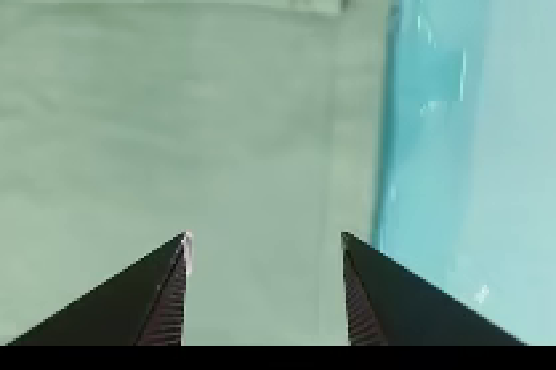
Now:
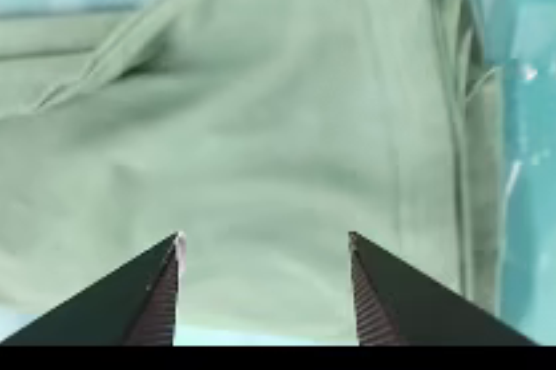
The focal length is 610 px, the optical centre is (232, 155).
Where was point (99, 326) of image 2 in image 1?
on the gripper
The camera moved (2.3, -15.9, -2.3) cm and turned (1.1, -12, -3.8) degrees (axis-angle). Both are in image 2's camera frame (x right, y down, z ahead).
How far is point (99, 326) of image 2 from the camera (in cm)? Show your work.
Match in image 1: it moves with the camera, so can't triangulate
Depth by eye ≈ 11.3 cm
